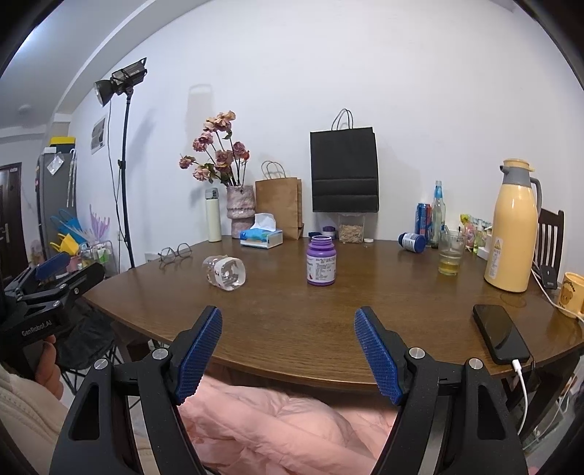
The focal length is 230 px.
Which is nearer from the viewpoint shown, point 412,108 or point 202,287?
point 202,287

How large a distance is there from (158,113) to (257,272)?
4.513ft

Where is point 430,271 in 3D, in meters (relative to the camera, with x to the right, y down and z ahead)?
(0.384, 0.061, 0.518)

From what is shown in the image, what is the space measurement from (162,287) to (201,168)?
60.9 cm

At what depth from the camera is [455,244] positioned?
45.3 cm

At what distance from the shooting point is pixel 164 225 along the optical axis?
1295 mm

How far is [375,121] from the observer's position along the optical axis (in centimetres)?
80.2

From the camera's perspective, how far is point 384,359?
0.246ft

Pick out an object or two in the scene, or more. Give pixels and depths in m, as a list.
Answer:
- cup (225, 272): 0.445 m

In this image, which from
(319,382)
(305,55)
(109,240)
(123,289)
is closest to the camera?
(319,382)

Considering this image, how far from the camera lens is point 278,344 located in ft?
0.934

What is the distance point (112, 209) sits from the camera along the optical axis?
4.860ft

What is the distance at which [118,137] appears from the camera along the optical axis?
4.276 ft

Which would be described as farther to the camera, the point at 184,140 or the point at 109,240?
the point at 109,240

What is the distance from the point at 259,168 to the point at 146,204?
2.951 feet

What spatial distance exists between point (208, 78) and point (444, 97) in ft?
4.119

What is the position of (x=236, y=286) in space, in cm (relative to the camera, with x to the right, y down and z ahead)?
(-11.2, 8.2, 47.2)

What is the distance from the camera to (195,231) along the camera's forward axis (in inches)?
48.04
